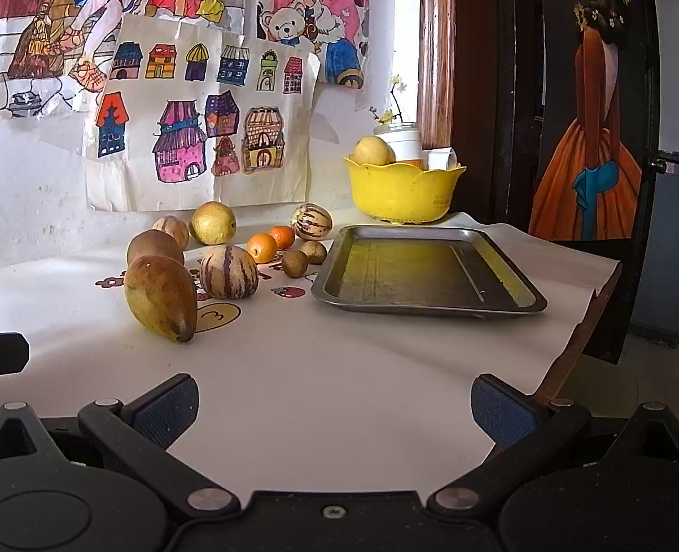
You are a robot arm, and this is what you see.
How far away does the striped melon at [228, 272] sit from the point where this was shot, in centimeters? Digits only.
34.0
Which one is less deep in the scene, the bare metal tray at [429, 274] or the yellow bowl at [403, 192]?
bare metal tray
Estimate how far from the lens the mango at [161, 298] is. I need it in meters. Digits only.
0.264
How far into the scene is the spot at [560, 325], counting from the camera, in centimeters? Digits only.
32.4
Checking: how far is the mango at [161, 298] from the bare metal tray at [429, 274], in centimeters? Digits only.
28.0
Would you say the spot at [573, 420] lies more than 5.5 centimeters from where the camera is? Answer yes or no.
yes
